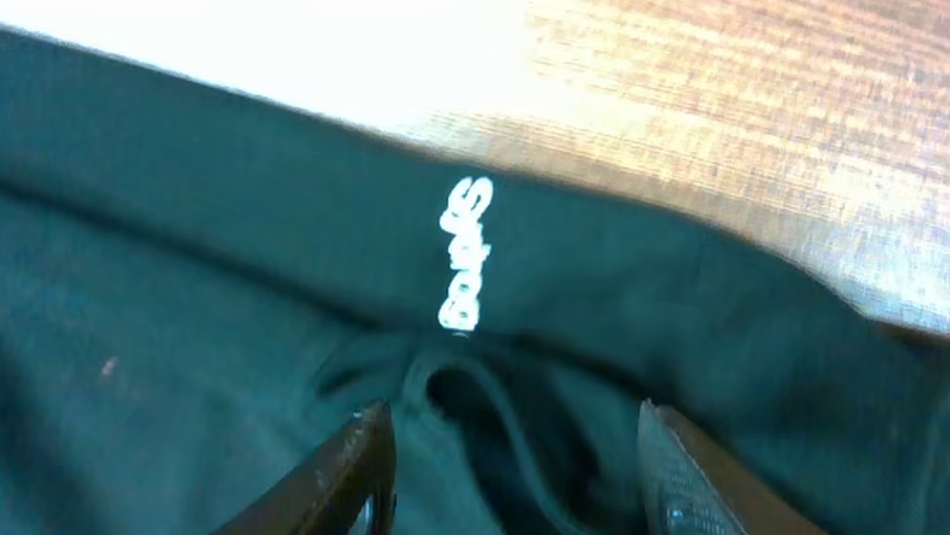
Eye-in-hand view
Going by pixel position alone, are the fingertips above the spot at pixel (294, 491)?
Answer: yes
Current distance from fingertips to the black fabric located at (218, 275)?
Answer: 156 mm
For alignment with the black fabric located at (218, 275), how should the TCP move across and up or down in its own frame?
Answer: left 114 mm and down 30 mm
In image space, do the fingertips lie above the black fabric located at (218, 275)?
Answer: no
